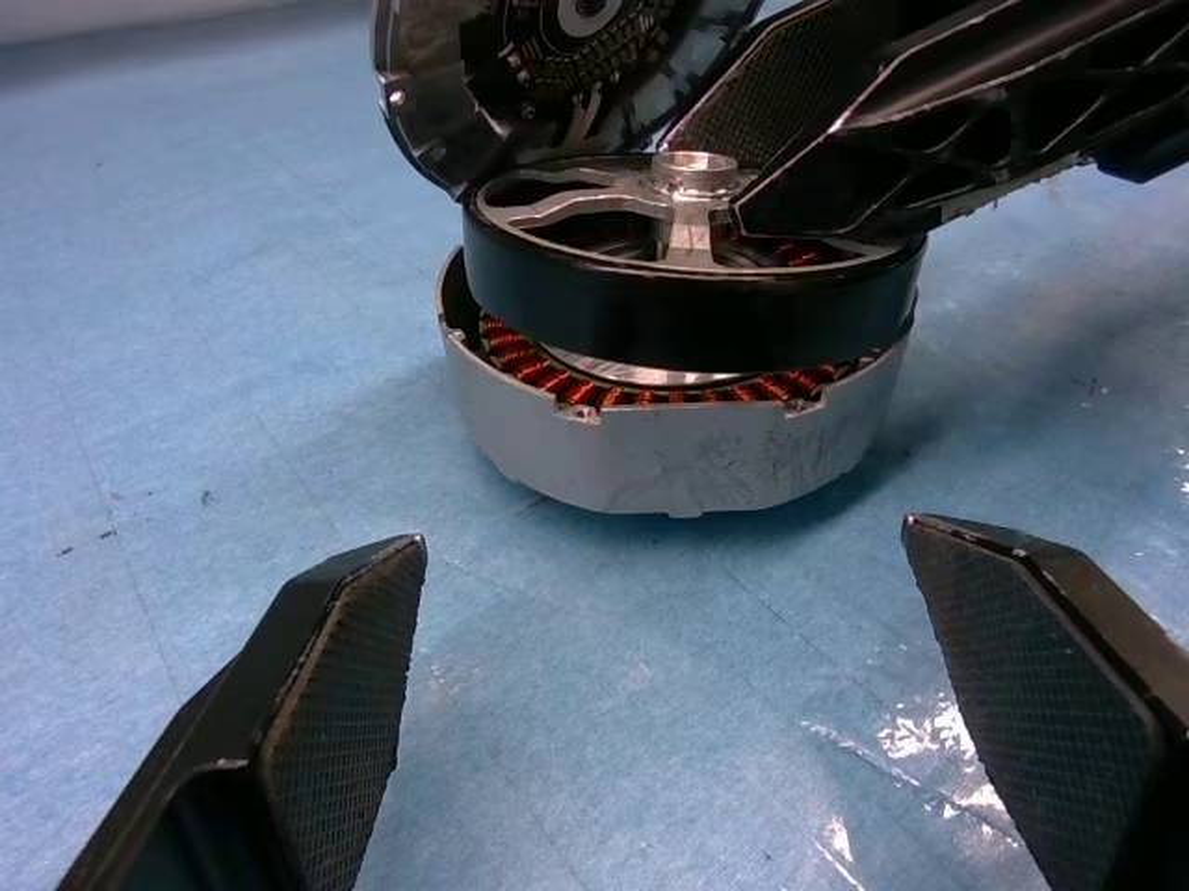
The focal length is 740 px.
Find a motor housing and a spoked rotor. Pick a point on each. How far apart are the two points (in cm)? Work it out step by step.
Motor housing: pixel (667, 448), depth: about 12.0 cm
Spoked rotor: pixel (688, 281), depth: about 10.4 cm
Offset in the image plane: about 2.4 cm
Depth offset = 12.0 - 10.4 = 1.6 cm
Total distance = sqrt(offset in the image plane^2 + depth offset^2) = sqrt(2.4^2 + 1.6^2) = 2.9 cm
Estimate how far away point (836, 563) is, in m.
0.13
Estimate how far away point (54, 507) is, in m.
0.15
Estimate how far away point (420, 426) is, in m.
0.16
